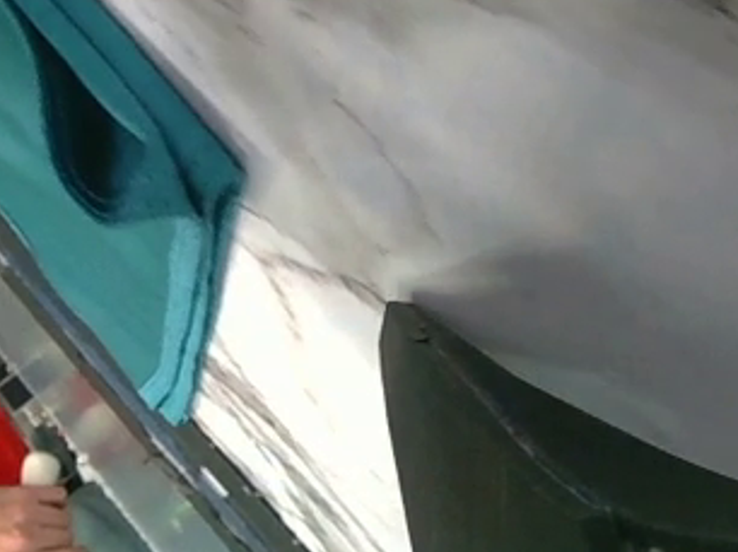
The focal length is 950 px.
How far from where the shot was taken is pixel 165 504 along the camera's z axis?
0.580 meters

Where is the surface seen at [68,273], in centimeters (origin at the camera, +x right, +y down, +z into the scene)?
(-11.0, -0.1, 33.9)

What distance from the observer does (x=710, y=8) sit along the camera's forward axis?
0.250 ft

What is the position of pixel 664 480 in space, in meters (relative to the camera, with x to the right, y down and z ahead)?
(0.024, 0.017, 0.085)

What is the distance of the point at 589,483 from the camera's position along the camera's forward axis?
0.083m

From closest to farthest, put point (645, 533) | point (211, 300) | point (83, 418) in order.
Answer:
point (645, 533) < point (211, 300) < point (83, 418)

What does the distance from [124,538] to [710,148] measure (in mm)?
1064

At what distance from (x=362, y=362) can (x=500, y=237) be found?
6.7 centimetres

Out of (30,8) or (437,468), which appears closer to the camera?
(437,468)

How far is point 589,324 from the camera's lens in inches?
4.61

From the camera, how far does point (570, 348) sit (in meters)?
0.124

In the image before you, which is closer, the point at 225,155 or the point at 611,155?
the point at 611,155

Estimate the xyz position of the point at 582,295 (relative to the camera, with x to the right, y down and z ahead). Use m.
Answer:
(0.024, 0.002, 0.114)

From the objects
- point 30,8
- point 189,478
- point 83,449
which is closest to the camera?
point 30,8

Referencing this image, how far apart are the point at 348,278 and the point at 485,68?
67mm

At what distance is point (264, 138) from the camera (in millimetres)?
151

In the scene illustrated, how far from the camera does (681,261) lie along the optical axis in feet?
0.322

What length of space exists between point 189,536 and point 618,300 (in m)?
0.508

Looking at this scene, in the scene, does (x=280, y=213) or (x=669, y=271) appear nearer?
(x=669, y=271)

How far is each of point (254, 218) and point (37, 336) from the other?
1.422ft

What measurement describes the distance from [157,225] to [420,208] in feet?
0.342

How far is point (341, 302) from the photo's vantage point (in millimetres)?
170

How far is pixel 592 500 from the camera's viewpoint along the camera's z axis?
78mm
